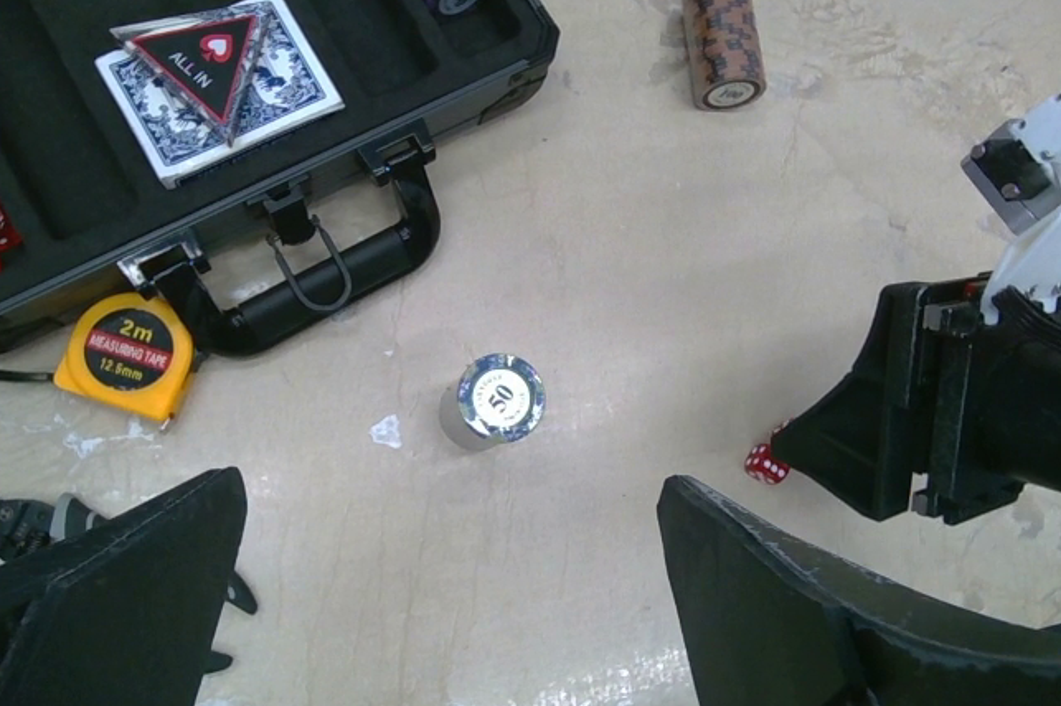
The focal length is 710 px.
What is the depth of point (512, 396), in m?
0.318
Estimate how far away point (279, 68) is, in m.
0.330
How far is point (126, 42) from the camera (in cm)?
31.2
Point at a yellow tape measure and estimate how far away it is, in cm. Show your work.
Position in the image: (129, 357)
Opposite edges: (74, 331), (192, 372)
Apparent size = √((192 - 74)² + (372 - 331)²) = 125 px
Actual size ≈ 5.7 cm
Distance from the camera = focal length · actual size / apparent size = 710 · 5.7 / 125 = 32.4 cm
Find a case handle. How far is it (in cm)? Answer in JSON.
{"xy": [236, 332], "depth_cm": 34.5}
